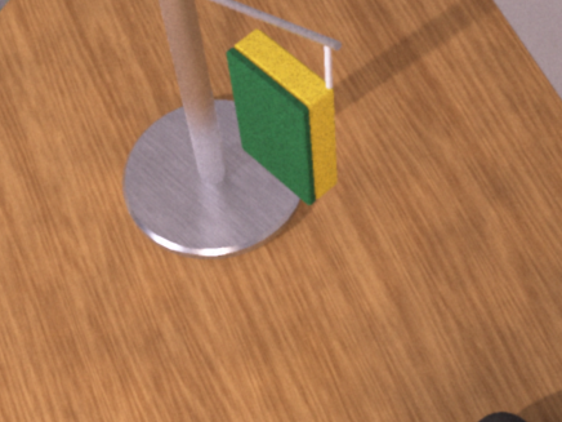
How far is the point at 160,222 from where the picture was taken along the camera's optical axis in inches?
34.44

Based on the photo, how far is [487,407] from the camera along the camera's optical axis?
0.79 metres

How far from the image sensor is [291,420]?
797 mm

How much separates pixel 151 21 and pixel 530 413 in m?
0.49

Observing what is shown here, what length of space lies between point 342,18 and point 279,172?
0.32 meters

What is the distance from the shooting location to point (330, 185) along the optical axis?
0.71 meters

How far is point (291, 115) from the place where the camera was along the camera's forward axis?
0.63m

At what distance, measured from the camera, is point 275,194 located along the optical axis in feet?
2.89

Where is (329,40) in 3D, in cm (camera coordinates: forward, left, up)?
(59.2, -2.6, 9.3)

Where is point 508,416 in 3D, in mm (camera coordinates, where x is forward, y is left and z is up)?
(745, -157, -141)

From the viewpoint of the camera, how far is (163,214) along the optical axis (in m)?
0.88

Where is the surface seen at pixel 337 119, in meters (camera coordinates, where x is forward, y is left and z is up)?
(0.933, -0.048, 0.079)

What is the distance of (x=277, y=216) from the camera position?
2.858 feet

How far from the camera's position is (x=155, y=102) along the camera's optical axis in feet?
3.13
